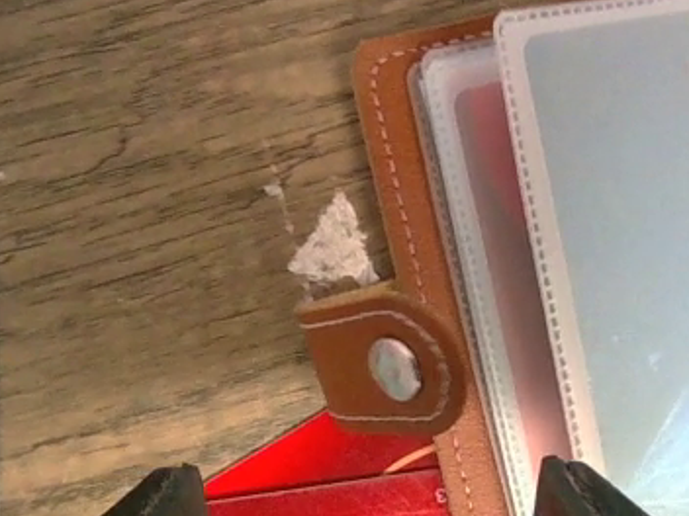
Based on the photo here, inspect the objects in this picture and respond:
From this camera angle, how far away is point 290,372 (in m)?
0.14

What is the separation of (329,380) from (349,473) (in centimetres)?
2.2

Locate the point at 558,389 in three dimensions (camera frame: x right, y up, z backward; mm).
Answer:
(36, -22, -129)

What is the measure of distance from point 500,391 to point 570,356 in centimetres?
1.7

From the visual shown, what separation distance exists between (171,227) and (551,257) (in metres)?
0.07

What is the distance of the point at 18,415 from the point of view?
140mm

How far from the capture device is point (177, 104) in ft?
0.45

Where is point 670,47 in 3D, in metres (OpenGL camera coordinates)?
(0.053, 0.034, -0.122)

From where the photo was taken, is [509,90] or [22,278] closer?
[509,90]

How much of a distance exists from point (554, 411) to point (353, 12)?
0.08m

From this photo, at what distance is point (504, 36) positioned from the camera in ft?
0.36

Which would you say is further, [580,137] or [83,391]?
[83,391]

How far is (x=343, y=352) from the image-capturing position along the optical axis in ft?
0.42

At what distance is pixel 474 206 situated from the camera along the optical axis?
0.417 ft

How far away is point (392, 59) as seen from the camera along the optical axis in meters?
0.13

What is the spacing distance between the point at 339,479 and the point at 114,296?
5.3 cm

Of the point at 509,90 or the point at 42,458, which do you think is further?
the point at 42,458

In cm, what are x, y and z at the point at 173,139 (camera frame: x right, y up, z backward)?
(-3.0, 2.1, -13.6)

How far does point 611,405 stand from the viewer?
4.68 inches

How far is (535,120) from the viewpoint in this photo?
0.11 m

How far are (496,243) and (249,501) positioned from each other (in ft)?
0.21
